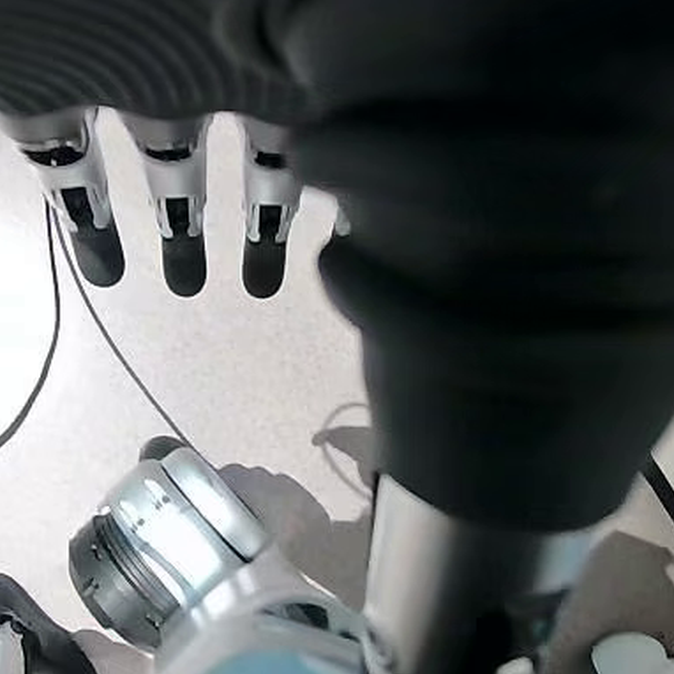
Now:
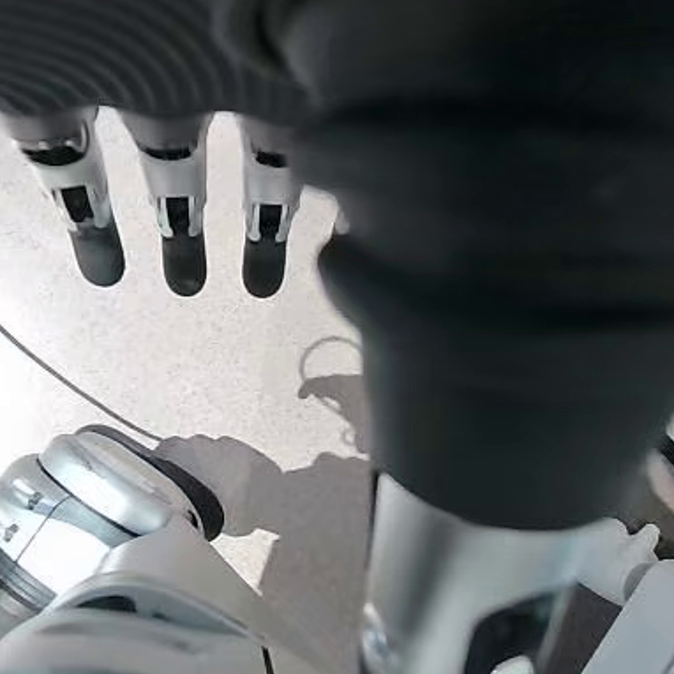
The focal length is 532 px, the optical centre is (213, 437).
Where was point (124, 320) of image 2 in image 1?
[214, 346]
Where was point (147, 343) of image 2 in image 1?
[230, 372]
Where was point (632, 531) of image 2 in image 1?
[670, 655]
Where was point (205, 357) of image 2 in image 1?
[281, 395]
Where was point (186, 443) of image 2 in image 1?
[246, 473]
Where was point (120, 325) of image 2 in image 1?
[210, 351]
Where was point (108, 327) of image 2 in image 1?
[198, 350]
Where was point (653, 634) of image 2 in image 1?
out of view
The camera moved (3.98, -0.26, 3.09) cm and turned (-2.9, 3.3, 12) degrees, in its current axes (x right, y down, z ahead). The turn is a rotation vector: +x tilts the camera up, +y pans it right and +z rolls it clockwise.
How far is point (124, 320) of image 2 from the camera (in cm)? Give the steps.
In image 1: (214, 346)
Lens distortion: small
Without the rotation = (214, 346) rotated by (2.9, -3.3, -12) degrees = (161, 323)
Parallax in x = 161 - 124 = 37 px
Pixels from centre = 161 - 213 = -52 px
Depth = (focal length · move right - pixels from centre · move ahead) / parallax = (532 · 3.98 - (-52) · 3.09) / 37 = (2117.36 - (-160.68)) / 37 = 2278.04 / 37 = 61.6 cm
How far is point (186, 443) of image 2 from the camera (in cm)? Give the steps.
In image 1: (246, 473)
Lens distortion: small
Without the rotation = (246, 473) rotated by (2.9, -3.3, -12) degrees = (219, 442)
Parallax in x = 219 - 186 = 33 px
Pixels from centre = 219 - 213 = 6 px
Depth = (focal length · move right - pixels from centre · move ahead) / parallax = (532 · 3.98 - 6 · 3.09) / 33 = (2117.36 - 18.54) / 33 = 2098.82 / 33 = 63.6 cm
